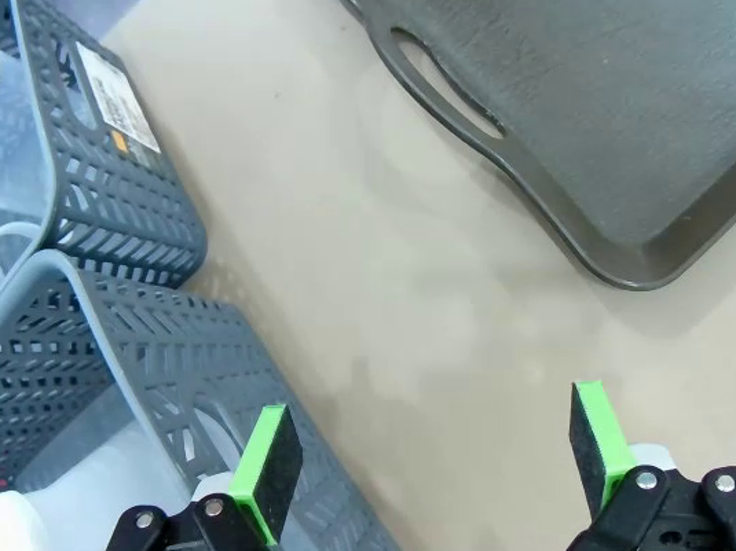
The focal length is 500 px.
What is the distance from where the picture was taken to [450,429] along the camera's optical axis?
24.0 centimetres

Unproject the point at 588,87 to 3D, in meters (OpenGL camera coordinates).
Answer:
(0.113, 0.097, -0.228)

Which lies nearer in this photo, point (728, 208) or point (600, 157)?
point (728, 208)

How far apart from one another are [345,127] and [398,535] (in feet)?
0.733

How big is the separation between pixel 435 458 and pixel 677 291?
148 mm

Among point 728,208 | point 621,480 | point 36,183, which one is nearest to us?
point 621,480

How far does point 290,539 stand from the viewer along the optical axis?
6.54 inches

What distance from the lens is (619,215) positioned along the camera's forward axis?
22.0 cm

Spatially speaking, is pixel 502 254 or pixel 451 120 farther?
pixel 502 254

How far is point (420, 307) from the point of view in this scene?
24.9 centimetres

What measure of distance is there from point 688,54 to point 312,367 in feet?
0.879

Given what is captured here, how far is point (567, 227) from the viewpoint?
0.209m

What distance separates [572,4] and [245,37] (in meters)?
0.202

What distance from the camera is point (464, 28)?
249mm

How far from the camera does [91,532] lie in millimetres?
165

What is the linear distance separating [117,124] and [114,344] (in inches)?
6.21

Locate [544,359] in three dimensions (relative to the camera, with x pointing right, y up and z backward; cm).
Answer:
(8.5, -4.1, -23.0)

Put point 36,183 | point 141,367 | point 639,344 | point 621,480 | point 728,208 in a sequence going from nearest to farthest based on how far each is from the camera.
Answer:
point 621,480
point 141,367
point 728,208
point 639,344
point 36,183

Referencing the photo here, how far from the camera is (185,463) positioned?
143mm

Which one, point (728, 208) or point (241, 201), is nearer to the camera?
point (728, 208)

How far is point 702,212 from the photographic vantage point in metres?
0.200

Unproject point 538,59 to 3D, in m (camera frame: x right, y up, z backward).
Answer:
(0.089, 0.114, -0.236)

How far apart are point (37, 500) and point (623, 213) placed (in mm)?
288
